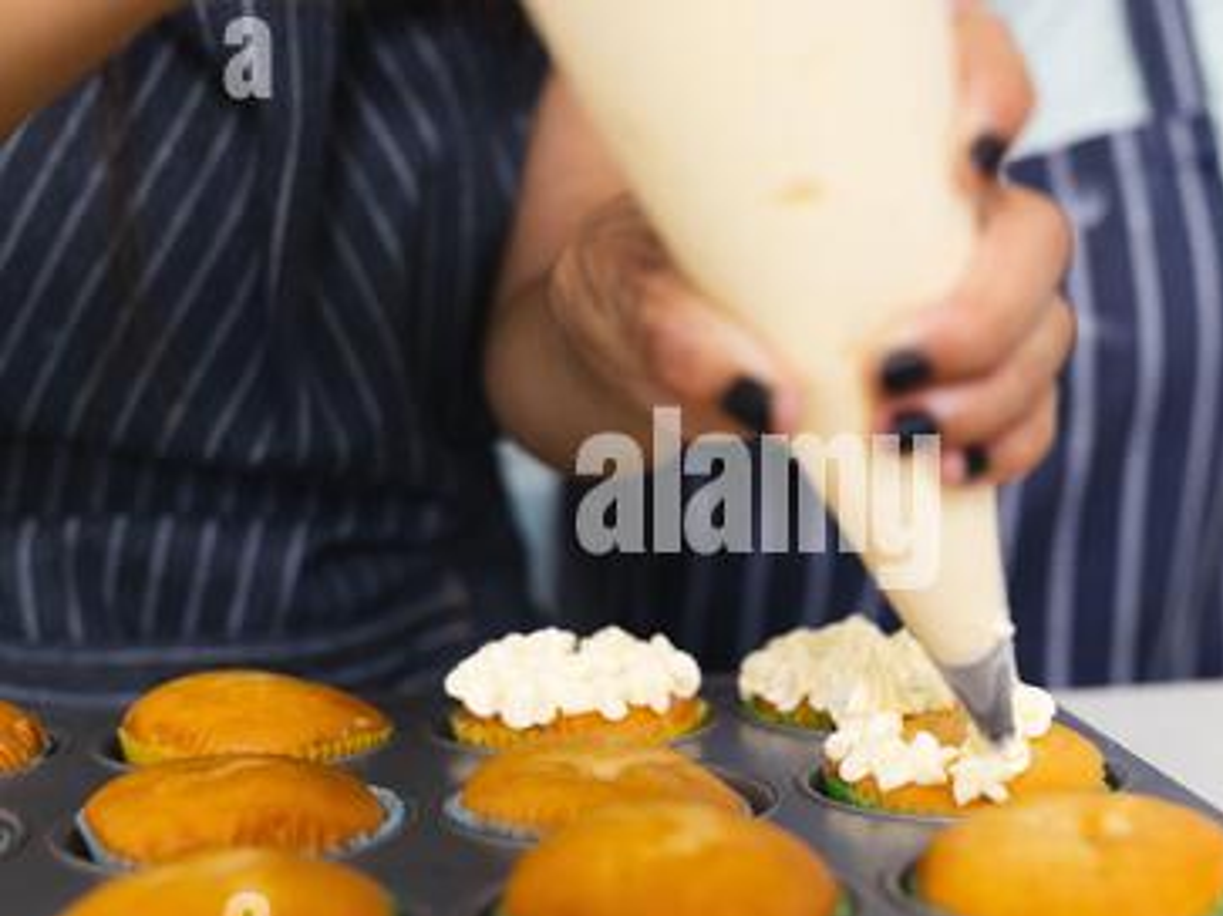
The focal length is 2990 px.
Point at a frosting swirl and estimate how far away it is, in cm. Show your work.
Position in the image: (571, 678)
Edges: (446, 681), (699, 671)
Apparent size = √((699 − 446)² + (681 − 671)²) = 253 px
Physical size ≈ 6.4 cm
Distance = focal length × physical size / apparent size = 2990 × 6.4 / 253 = 75.6 cm
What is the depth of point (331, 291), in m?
0.86
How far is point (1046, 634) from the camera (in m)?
0.97
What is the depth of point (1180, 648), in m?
1.01
